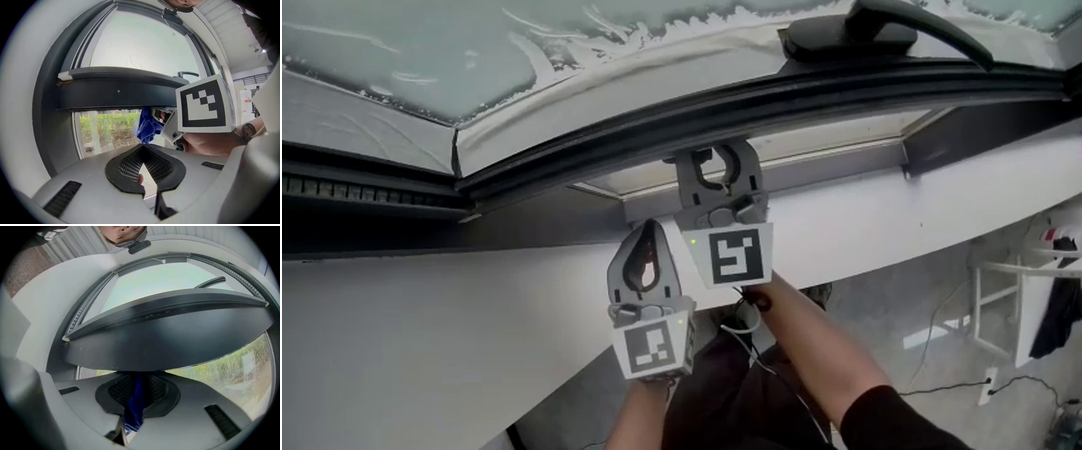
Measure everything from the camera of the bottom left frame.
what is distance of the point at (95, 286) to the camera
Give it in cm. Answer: 33.1cm
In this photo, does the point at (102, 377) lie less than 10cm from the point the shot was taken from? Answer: yes
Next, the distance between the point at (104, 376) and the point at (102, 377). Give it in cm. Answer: 0.3cm
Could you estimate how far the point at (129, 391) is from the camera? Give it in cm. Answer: 8.5cm
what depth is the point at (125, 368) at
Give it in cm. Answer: 8.9cm
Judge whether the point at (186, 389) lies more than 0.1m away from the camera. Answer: no
